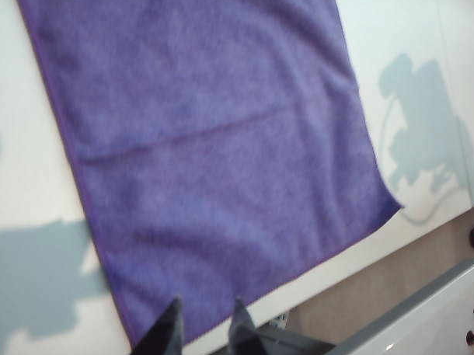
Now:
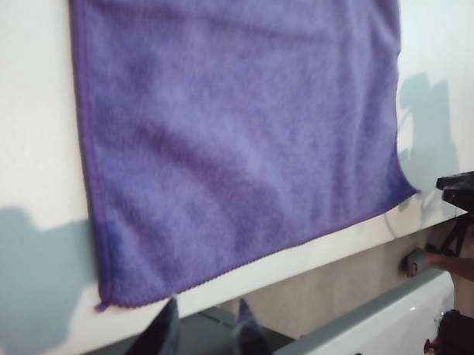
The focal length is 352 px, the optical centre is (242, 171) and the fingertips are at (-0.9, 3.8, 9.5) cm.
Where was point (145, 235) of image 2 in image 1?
[156, 305]
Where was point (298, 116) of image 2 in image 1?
[268, 177]
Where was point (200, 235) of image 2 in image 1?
[201, 294]
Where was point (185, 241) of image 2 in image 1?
[189, 302]
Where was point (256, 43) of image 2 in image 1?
[215, 137]
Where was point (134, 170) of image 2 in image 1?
[138, 263]
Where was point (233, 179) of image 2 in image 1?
[218, 246]
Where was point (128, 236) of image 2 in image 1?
[143, 310]
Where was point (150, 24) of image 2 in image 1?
[128, 161]
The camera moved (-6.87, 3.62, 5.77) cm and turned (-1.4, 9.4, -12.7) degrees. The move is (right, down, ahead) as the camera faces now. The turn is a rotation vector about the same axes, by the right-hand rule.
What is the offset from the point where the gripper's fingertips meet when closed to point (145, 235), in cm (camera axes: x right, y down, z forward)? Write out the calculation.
Same point in image 1: (156, 305)
Lens distortion: small
Without the rotation = (156, 305) rotated by (1.4, -9.4, 12.7) degrees = (64, 273)
Shift in x = 64 - 145 = -81 px
Pixels from centre = 64 - 242 = -178 px
Depth = (focal length * move right - pixels from centre * move ahead) / shift = (352 * (-6.87) - (-178) * 5.77) / (-81) = (-2418.24 - (-1027.06)) / (-81) = -1391.18 / (-81) = 17.2 cm
Right of the camera = (x - centre x) * depth / focal length = (145 - 242) * 17.2 / 352 = -4.7 cm
Down from the camera = (y - centre y) * depth / focal length = (235 - 171) * 17.2 / 352 = 3.1 cm
From the fingertips = (right, down, depth) - fingertips = (-4.7, 3.1, 17.2) - (-0.9, 3.8, 9.5) = (-3.8, -0.7, 7.7) cm
Would closing now pinch that exact spot? no
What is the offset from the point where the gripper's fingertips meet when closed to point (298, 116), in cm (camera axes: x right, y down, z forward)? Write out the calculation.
Same point in image 1: (268, 177)
Lens distortion: small
Without the rotation = (268, 177) rotated by (1.4, -9.4, 12.7) degrees = (210, 168)
Shift in x = 210 - 298 = -88 px
Pixels from centre = 210 - 242 = -32 px
Depth = (focal length * move right - pixels from centre * move ahead) / shift = (352 * (-6.87) - (-32) * 5.77) / (-88) = (-2418.24 - (-184.64)) / (-88) = -2233.6 / (-88) = 25.4 cm
Right of the camera = (x - centre x) * depth / focal length = (298 - 242) * 25.4 / 352 = 4.0 cm
Down from the camera = (y - centre y) * depth / focal length = (116 - 171) * 25.4 / 352 = -4.0 cm
From the fingertips = (right, down, depth) - fingertips = (4.0, -4.0, 25.4) - (-0.9, 3.8, 9.5) = (4.9, -7.8, 15.9) cm
Would closing now pinch that exact spot? no
